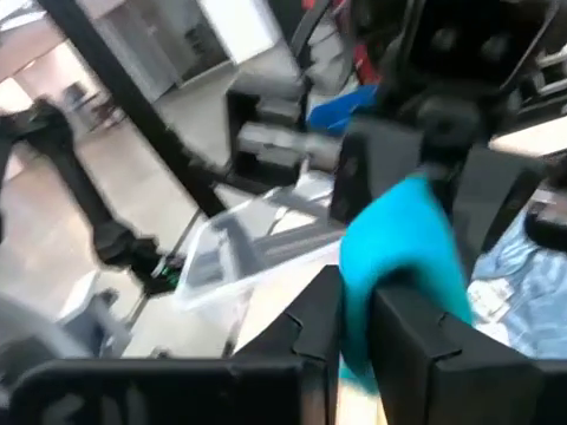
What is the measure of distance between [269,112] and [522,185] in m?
0.11

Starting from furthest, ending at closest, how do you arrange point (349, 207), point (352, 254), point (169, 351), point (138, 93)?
point (169, 351), point (138, 93), point (349, 207), point (352, 254)

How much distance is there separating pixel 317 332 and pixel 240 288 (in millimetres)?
383

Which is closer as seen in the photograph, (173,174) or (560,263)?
(560,263)

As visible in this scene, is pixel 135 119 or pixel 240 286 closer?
pixel 240 286

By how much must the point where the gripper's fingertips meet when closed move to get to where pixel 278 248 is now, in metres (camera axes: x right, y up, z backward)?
(-0.026, -0.040, -0.515)

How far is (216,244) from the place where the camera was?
615mm

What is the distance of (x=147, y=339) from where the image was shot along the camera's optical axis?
7.345ft

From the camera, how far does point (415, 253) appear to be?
86mm

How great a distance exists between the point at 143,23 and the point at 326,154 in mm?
5797

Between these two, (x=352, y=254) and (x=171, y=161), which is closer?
(x=352, y=254)

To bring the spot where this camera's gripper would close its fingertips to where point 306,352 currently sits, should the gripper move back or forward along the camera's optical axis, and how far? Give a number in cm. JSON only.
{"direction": "back", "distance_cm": 4.9}

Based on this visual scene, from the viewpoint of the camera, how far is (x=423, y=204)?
0.338 feet

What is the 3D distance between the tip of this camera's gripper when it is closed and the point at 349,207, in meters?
0.07

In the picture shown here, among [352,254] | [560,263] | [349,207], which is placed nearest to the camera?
[352,254]

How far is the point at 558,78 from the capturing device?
185.7 cm

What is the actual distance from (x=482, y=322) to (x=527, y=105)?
2021 millimetres

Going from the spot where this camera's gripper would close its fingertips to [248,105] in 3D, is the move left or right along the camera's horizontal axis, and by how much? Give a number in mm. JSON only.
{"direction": "left", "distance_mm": 34}

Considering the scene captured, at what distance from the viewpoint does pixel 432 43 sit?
0.486 ft

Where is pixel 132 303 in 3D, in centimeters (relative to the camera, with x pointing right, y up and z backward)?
(-100.3, -61.4, -262.2)

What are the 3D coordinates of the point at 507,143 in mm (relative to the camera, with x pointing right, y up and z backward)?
(384, 118, -623)

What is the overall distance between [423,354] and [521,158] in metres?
0.11

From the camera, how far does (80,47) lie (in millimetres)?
496

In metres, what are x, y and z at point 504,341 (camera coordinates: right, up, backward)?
(0.208, -0.121, -0.340)

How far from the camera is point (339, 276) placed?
0.09 meters

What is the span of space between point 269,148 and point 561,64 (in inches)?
89.80

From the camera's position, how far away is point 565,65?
5.957 ft
